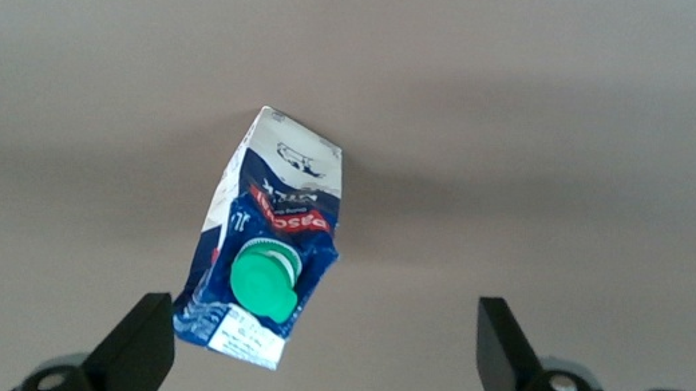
the milk at pixel (260, 245) from gripper fingertips = 0.095 m
